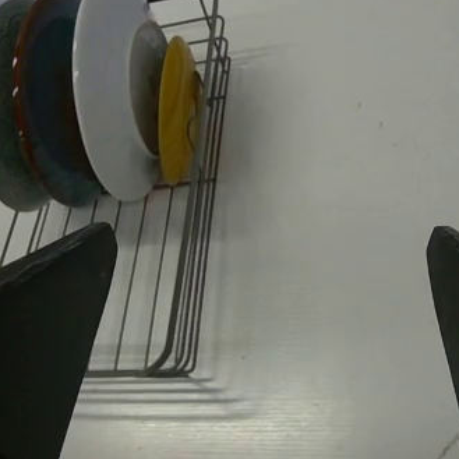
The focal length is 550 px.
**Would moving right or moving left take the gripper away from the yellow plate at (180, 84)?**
Right.

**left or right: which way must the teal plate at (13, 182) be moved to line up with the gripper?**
Right.

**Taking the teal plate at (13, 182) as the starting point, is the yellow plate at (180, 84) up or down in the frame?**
Up.

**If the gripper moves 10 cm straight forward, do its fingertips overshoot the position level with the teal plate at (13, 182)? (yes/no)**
No.

